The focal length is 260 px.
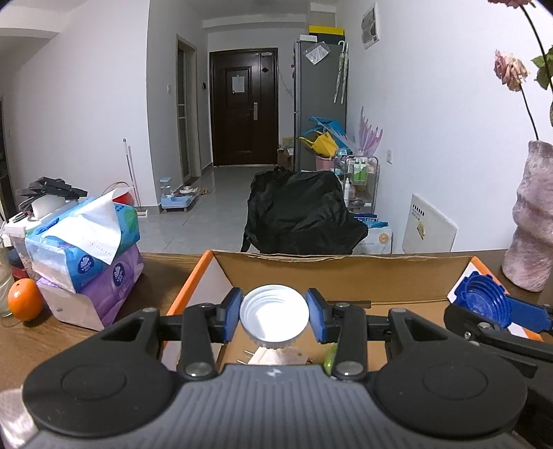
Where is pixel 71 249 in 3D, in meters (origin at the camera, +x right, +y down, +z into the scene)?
(-0.207, 0.019, 0.202)

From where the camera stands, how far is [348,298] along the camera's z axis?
29.1 centimetres

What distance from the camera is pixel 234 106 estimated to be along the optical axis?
3.988m

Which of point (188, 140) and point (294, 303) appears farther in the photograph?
point (188, 140)

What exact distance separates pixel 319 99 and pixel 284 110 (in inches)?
68.86

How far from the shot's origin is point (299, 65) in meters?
2.273

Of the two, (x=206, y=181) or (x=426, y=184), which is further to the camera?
(x=206, y=181)

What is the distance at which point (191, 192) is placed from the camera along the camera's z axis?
9.268 feet

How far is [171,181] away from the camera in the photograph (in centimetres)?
278.2

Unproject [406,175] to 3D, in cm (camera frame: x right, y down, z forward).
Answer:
(73.0, -30.6, 128.8)

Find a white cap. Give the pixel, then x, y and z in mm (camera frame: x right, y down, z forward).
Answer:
(274, 317), at (-1, 47, 134)

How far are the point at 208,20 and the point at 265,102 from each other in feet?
5.952

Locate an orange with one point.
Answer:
(25, 299)

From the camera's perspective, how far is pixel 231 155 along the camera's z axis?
14.345ft

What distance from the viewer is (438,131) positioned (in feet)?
3.060

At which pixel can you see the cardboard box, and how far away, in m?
(346, 273), 0.277 m

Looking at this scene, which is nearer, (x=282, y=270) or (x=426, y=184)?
(x=282, y=270)

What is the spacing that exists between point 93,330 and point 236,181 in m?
3.365

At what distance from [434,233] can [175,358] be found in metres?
1.149

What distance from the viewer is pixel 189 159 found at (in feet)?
11.511

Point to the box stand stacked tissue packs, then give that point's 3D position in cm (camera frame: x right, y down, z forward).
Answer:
[86, 256], at (-19.5, 2.6, 21.5)
